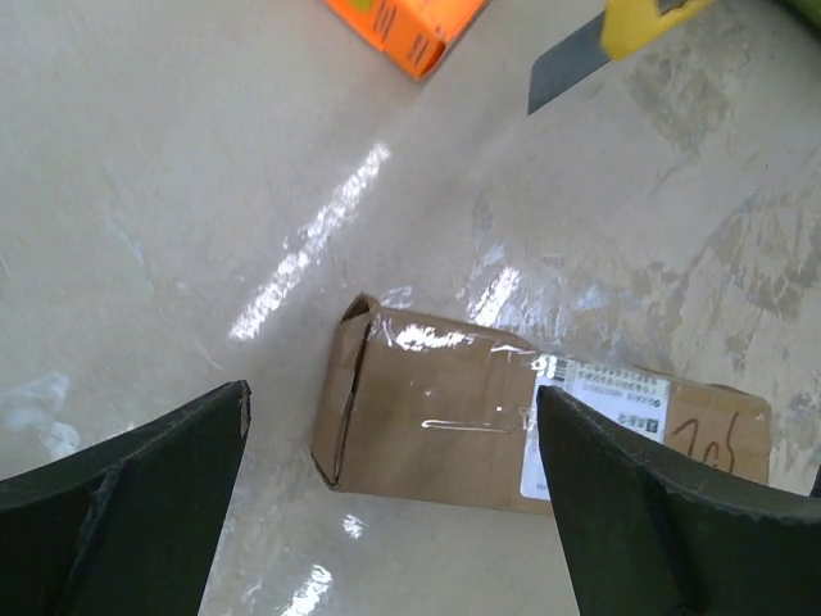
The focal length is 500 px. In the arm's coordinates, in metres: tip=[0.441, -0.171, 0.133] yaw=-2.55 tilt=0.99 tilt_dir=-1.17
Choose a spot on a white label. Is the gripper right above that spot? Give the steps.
White label: pixel (634, 398)
Where the gripper would land: (358, 388)
Offset right in the image ~ 0.134 m
Offset up in the image ~ -0.005 m
Image right, in the arm's axes = (cos(yaw), sin(yaw)) = (cos(-2.55), sin(-2.55)) = (-0.830, -0.558)
Image up, in the arm's axes = (-sin(yaw), cos(yaw)) = (0.558, -0.830)
Move = offset right * image right + offset up * image up = 0.134 * (-0.830, -0.558) + (-0.005) * (0.558, -0.830) = (-0.114, -0.071) m
Target = tip + move = (0.441, -0.171) + (-0.114, -0.071) = (0.327, -0.242) m
Length of the move = sqrt((-0.114)**2 + (-0.071)**2) = 0.134 m
Lined up (within 0.02 m)? 0.134 >= 0.02, so no
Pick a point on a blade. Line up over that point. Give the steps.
Blade: pixel (577, 57)
Where the gripper would land: (358, 388)
Offset right in the image ~ 0.055 m
Offset up in the image ~ 0.107 m
Image right, in the arm's axes = (cos(yaw), sin(yaw)) = (cos(-2.55), sin(-2.55)) = (-0.830, -0.558)
Image up, in the arm's axes = (-sin(yaw), cos(yaw)) = (0.558, -0.830)
Move = offset right * image right + offset up * image up = 0.055 * (-0.830, -0.558) + 0.107 * (0.558, -0.830) = (0.014, -0.119) m
Target = tip + move = (0.441, -0.171) + (0.014, -0.119) = (0.455, -0.290) m
Length of the move = sqrt(0.014**2 + (-0.119)**2) = 0.120 m
Lined up before moving (within 0.02 m)? 0.120 >= 0.02, so no
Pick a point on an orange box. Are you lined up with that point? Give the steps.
Orange box: pixel (412, 31)
Where the gripper would land: (358, 388)
Offset right in the image ~ 0.031 m
Offset up in the image ~ 0.185 m
Image right, in the arm's axes = (cos(yaw), sin(yaw)) = (cos(-2.55), sin(-2.55)) = (-0.830, -0.558)
Image up, in the arm's axes = (-sin(yaw), cos(yaw)) = (0.558, -0.830)
Move = offset right * image right + offset up * image up = 0.031 * (-0.830, -0.558) + 0.185 * (0.558, -0.830) = (0.077, -0.171) m
Target = tip + move = (0.441, -0.171) + (0.077, -0.171) = (0.518, -0.342) m
Length of the move = sqrt(0.077**2 + (-0.171)**2) = 0.188 m
Lined up (within 0.02 m)? 0.188 >= 0.02, so no
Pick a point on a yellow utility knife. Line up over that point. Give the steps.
Yellow utility knife: pixel (629, 25)
Where the gripper would land: (358, 388)
Offset right in the image ~ 0.066 m
Offset up in the image ~ 0.114 m
Image right, in the arm's axes = (cos(yaw), sin(yaw)) = (cos(-2.55), sin(-2.55)) = (-0.830, -0.558)
Image up, in the arm's axes = (-sin(yaw), cos(yaw)) = (0.558, -0.830)
Move = offset right * image right + offset up * image up = 0.066 * (-0.830, -0.558) + 0.114 * (0.558, -0.830) = (0.009, -0.131) m
Target = tip + move = (0.441, -0.171) + (0.009, -0.131) = (0.450, -0.302) m
Length of the move = sqrt(0.009**2 + (-0.131)**2) = 0.131 m
Lined up before moving (within 0.02 m)? 0.131 >= 0.02, so no
